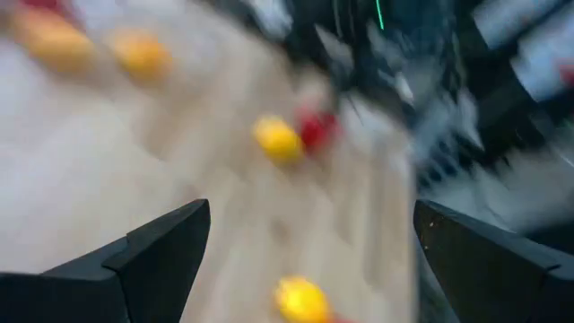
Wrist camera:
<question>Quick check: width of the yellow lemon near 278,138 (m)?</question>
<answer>0.062</answer>
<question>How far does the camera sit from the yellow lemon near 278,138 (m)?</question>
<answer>0.466</answer>
